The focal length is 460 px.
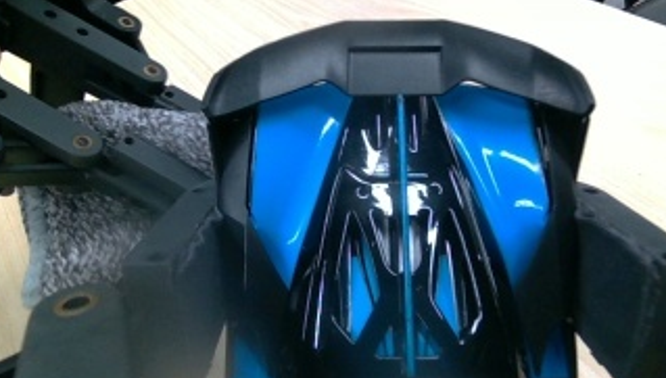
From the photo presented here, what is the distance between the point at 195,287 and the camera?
0.066m

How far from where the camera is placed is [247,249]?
7.4cm

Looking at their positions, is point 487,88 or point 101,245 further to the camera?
point 101,245

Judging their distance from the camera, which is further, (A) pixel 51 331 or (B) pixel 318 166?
(B) pixel 318 166

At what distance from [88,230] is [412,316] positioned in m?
0.104

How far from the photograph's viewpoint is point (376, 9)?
1.273ft

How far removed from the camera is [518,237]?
71 mm

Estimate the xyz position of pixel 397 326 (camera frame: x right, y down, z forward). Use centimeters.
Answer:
(1.0, 2.1, 7.1)

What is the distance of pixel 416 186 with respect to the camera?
0.074 meters

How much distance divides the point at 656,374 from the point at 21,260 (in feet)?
1.001

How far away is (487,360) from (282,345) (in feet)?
0.104

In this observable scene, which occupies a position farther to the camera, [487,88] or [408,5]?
[408,5]

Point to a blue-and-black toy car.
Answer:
(397,201)

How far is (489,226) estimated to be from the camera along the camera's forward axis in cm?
7.1

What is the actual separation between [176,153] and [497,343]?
0.104 m

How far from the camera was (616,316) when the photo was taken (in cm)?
6.6

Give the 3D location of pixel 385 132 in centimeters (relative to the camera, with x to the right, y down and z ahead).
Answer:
(0.9, -0.9, 7.6)

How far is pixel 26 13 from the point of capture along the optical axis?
0.136 meters
